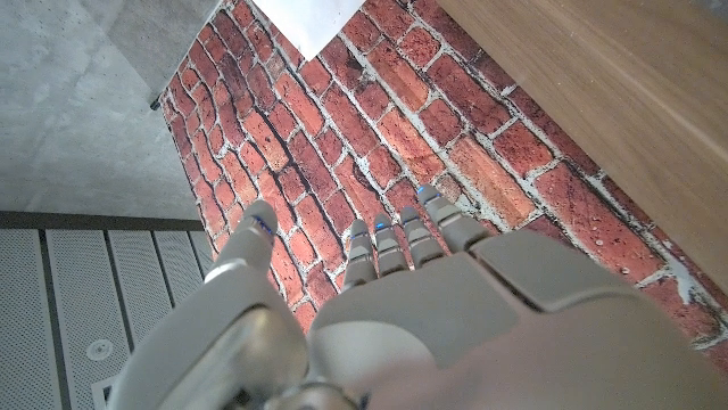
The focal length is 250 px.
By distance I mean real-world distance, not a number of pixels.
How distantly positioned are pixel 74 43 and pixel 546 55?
116.2cm

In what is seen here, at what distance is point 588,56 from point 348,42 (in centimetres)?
46.9

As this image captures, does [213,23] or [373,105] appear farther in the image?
[213,23]

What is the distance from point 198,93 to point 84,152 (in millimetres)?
557

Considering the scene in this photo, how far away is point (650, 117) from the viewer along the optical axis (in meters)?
0.267

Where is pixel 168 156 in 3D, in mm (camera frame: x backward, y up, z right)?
(-1194, 240, -893)

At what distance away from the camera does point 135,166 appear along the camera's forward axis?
1144 millimetres

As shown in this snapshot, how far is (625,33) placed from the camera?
0.780 ft

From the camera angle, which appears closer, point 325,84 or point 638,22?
point 638,22

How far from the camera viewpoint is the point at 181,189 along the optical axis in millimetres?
1397

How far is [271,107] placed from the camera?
68.6cm

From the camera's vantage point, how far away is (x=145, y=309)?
46.36 inches

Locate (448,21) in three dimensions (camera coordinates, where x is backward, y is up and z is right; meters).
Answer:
(-0.510, 0.353, 0.183)

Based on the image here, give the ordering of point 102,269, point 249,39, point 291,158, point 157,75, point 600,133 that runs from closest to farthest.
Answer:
point 600,133, point 291,158, point 249,39, point 157,75, point 102,269

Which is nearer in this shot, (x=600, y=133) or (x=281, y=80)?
(x=600, y=133)

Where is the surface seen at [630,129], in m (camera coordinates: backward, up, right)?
(-0.298, 0.089, 0.321)

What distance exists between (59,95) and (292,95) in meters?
0.790

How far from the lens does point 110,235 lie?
1.230 metres

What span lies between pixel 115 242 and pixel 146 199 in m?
0.225

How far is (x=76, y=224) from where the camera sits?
1141 millimetres

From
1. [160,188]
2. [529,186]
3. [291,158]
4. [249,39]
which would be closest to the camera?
[529,186]

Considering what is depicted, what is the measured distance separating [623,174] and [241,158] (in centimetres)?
80.6

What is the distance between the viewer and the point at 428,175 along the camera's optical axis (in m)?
0.500
